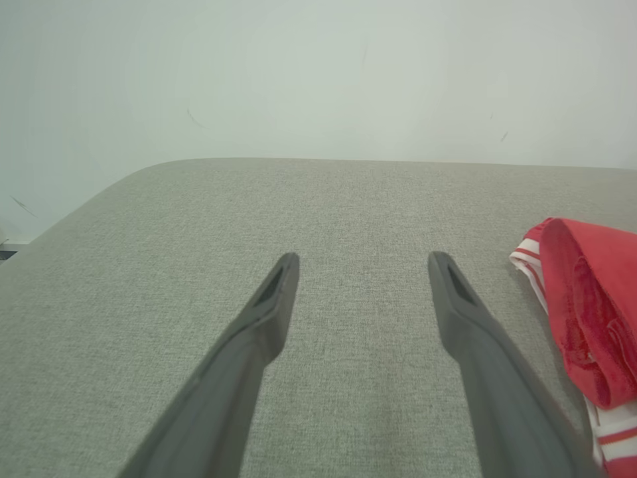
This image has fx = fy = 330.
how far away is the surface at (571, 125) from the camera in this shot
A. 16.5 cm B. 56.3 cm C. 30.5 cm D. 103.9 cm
B.
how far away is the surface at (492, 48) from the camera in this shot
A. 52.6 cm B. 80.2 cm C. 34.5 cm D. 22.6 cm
A.
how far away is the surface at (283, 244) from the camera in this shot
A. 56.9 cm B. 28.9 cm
B.
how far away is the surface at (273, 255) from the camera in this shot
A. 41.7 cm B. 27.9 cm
B.
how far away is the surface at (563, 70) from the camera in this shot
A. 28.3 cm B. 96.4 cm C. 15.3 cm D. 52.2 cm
D.
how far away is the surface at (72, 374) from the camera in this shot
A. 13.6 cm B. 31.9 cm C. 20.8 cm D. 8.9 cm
C.
